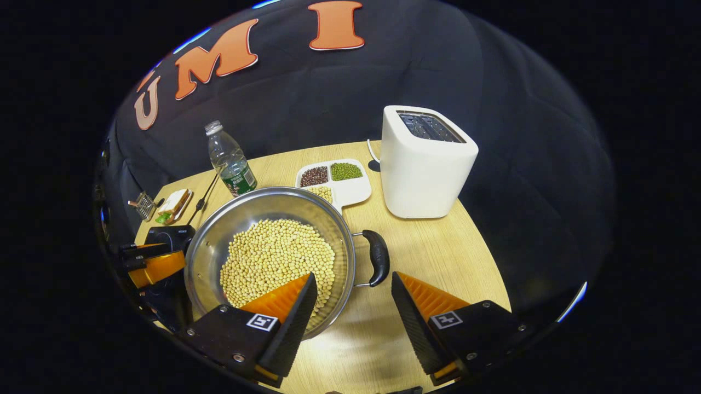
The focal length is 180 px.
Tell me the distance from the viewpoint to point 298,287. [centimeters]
11.7
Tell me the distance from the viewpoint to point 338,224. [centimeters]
22.7
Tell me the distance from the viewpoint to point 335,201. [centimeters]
33.2
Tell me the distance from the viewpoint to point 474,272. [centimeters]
20.6
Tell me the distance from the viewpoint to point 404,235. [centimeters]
27.5
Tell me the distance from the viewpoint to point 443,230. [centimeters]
27.4
